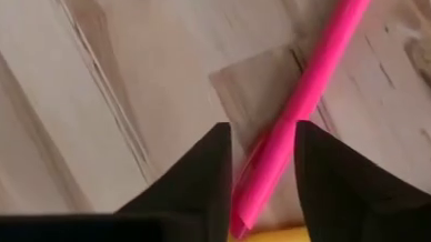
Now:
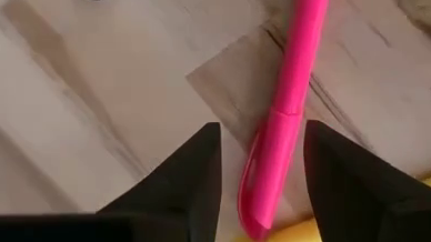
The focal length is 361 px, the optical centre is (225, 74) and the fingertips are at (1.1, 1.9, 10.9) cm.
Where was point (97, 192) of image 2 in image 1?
[100, 176]
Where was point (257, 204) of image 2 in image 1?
[245, 205]
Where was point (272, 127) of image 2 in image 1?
[275, 137]
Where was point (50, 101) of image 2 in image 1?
[77, 71]
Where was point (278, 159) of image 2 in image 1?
[274, 166]
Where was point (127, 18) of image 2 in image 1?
[171, 11]
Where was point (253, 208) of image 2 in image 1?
[241, 208]
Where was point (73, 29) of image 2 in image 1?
[119, 10]
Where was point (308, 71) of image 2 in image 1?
[319, 93]
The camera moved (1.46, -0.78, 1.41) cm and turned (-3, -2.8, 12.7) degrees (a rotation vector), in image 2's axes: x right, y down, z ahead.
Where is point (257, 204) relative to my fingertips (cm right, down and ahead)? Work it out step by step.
In image 1: (245, 205)
Lens distortion: small
Without the rotation = (245, 205) rotated by (3, 2.8, -12.7) degrees = (288, 175)
Parallax in x = 288 − 257 = 31 px
Pixels from centre = 288 − 225 = 63 px
Depth = (focal length × move right − pixels from centre × move ahead) / parallax = (361 × 1.46 − 63 × 1.41) / 31 = (527.06 − 88.83) / 31 = 438.23 / 31 = 14.1 cm
Right of the camera = (x − centre x) × depth / focal length = (257 − 225) × 14.1 / 361 = 1.2 cm
Down from the camera = (y − centre y) × depth / focal length = (204 − 74) × 14.1 / 361 = 5.1 cm
From the fingertips = (right, down, depth) − fingertips = (1.2, 5.1, 14.1) − (1.1, 1.9, 10.9) = (0.1, 3.2, 3.2) cm
Would the fingertips close on that exact spot? no
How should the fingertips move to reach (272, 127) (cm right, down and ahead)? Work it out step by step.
In image 1: (275, 137)
Lens distortion: small
Without the rotation = (275, 137) rotated by (3, 2.8, -12.7) degrees = (303, 104)
Parallax in x = 303 − 272 = 31 px
Pixels from centre = 303 − 225 = 78 px
Depth = (focal length × move right − pixels from centre × move ahead) / parallax = (361 × 1.46 − 78 × 1.41) / 31 = (527.06 − 109.98) / 31 = 417.08 / 31 = 13.5 cm
Right of the camera = (x − centre x) × depth / focal length = (272 − 225) × 13.5 / 361 = 1.8 cm
Down from the camera = (y − centre y) × depth / focal length = (127 − 74) × 13.5 / 361 = 2.0 cm
From the fingertips = (right, down, depth) − fingertips = (1.8, 2.0, 13.5) − (1.1, 1.9, 10.9) = (0.7, 0.1, 2.6) cm
Would the fingertips close on that exact spot? no
